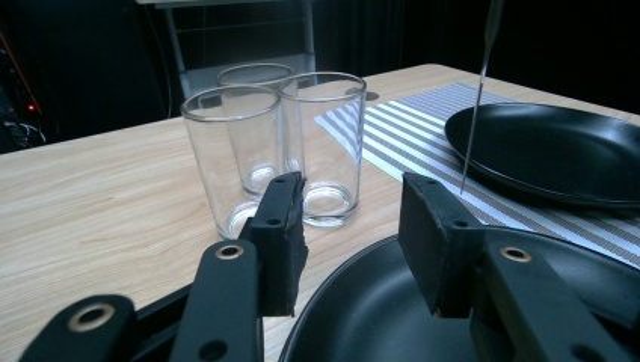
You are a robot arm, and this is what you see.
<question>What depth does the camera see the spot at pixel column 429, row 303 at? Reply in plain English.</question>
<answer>8.2 cm, roughly.</answer>
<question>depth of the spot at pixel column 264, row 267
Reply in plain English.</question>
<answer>7.6 cm.</answer>
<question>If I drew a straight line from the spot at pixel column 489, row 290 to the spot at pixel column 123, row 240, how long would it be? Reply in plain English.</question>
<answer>27.6 cm</answer>
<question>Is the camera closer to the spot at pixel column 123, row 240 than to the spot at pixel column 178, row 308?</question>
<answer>no</answer>
